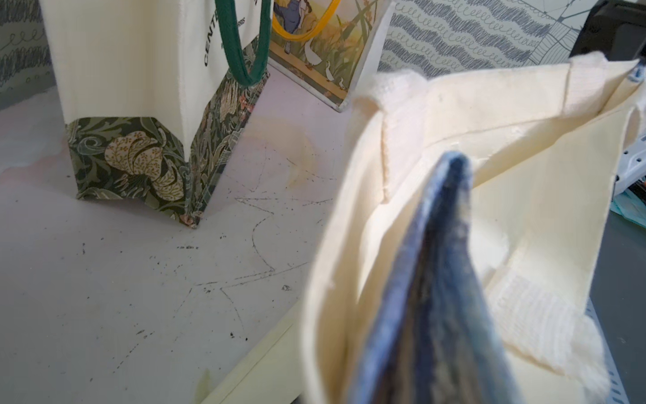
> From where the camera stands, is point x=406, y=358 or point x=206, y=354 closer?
point x=406, y=358
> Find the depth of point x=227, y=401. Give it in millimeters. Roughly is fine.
268
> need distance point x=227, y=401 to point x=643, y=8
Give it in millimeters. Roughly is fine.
437
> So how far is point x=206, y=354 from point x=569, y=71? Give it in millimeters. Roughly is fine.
327
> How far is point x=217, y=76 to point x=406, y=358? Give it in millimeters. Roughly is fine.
334
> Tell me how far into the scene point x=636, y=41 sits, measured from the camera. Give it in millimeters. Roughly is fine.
190
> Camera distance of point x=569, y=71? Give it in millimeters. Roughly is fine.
144
